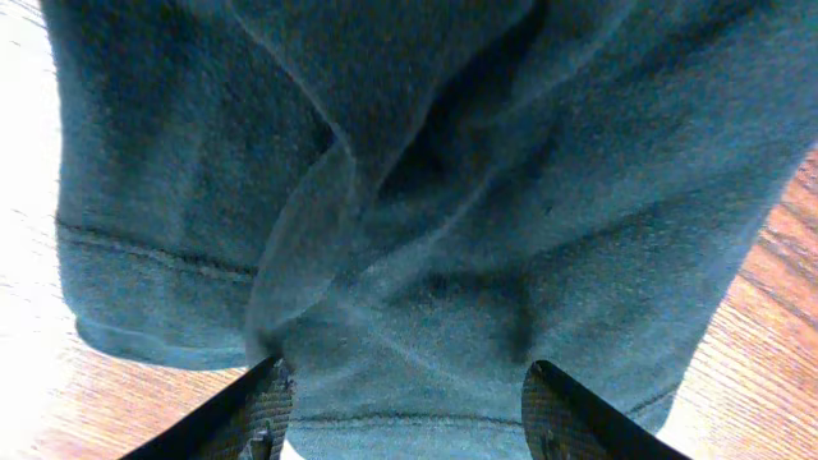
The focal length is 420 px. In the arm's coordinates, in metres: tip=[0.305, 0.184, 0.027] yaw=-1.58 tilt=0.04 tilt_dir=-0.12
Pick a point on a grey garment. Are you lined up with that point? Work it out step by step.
Grey garment: at (416, 193)
Where the gripper would land: (404, 342)
Gap right in the picture: about 0.003 m
Gap up in the picture: about 0.040 m
Picture right, in the arm's axes = (cos(yaw), sin(yaw)) = (cos(-1.58), sin(-1.58)) = (-0.009, -1.000)
Picture up, in the arm's axes = (-sin(yaw), cos(yaw)) = (1.000, -0.009)
Move = gap right * picture right + gap up * picture up = 0.003 * (-0.009, -1.000) + 0.040 * (1.000, -0.009) = (0.040, -0.003) m
New position = tip + move = (0.305, 0.184) + (0.040, -0.003) = (0.345, 0.181) m
Distance to move = sqrt(0.040^2 + (-0.003)^2) = 0.040 m
Lined up (within 0.02 m)? 0.040 >= 0.02, so no
